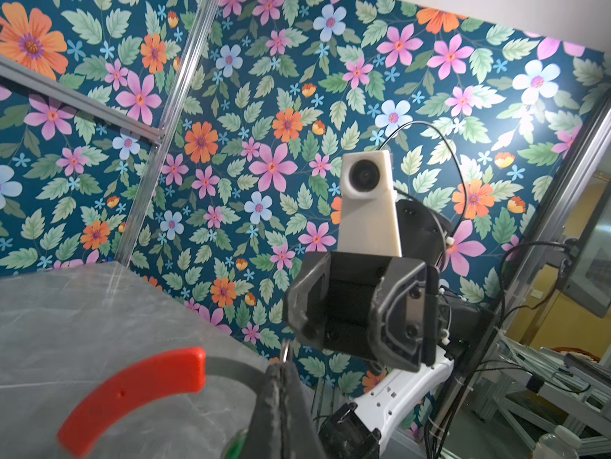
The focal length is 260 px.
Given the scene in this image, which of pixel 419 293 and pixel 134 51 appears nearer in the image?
pixel 419 293

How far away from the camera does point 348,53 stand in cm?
69.5

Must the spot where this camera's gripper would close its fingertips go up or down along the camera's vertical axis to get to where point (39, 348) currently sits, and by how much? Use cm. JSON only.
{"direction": "down", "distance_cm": 14.1}

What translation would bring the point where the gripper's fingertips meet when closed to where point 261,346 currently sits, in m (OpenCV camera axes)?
(-0.126, 0.274, 0.660)

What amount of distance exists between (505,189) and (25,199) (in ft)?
3.56

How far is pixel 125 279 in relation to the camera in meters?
0.70

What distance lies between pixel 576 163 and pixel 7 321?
3.804 ft

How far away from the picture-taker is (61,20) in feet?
1.50

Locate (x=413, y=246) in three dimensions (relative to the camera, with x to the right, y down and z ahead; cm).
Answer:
(10.4, 1.6, 26.2)

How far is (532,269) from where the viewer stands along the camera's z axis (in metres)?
0.62

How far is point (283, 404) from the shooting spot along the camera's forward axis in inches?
2.82

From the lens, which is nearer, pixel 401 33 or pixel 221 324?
pixel 401 33

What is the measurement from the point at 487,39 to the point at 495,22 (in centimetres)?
3.7

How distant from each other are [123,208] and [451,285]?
95.1 cm

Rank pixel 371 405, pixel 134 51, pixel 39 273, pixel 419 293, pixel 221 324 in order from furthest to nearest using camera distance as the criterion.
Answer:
1. pixel 221 324
2. pixel 134 51
3. pixel 39 273
4. pixel 371 405
5. pixel 419 293

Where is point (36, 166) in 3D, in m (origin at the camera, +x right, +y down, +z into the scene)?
(-0.585, -0.129, 0.505)

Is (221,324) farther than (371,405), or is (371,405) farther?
(221,324)

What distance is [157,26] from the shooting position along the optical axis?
0.64 meters

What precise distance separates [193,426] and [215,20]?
0.97 metres

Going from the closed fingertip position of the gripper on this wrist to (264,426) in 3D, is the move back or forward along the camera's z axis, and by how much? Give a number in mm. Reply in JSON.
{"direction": "back", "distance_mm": 29}

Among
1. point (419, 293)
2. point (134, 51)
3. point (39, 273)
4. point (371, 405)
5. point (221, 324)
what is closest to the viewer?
point (419, 293)

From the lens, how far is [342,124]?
0.70 meters

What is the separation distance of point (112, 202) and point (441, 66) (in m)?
0.95

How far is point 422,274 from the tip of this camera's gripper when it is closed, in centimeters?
11.3

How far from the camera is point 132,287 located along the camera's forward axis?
26.70 inches

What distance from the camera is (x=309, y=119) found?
71.4cm

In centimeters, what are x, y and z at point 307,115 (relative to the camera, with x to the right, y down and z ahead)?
(0.1, -29.4, 71.5)
